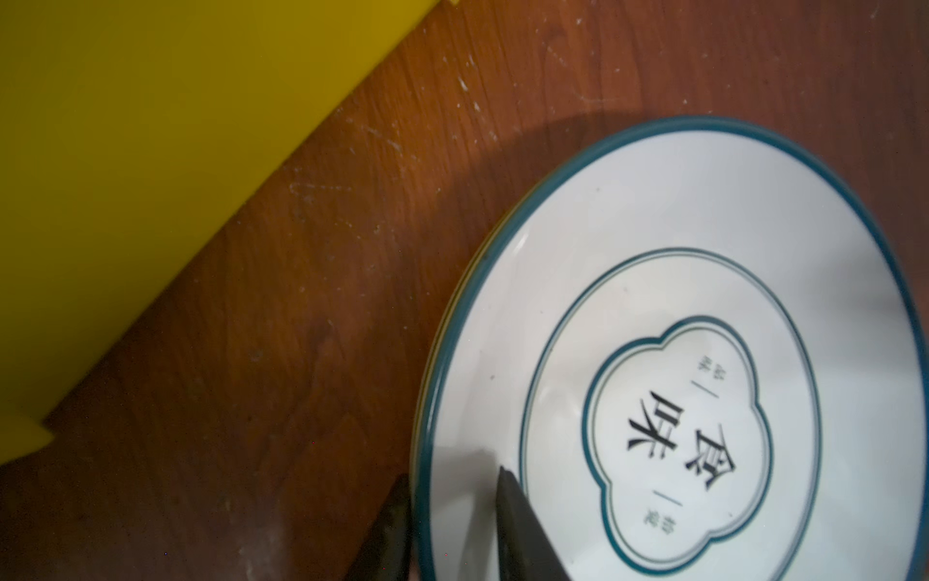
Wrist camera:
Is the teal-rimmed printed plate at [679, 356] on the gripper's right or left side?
Right
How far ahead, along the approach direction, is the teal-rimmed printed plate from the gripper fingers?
Approx. 3.6 cm
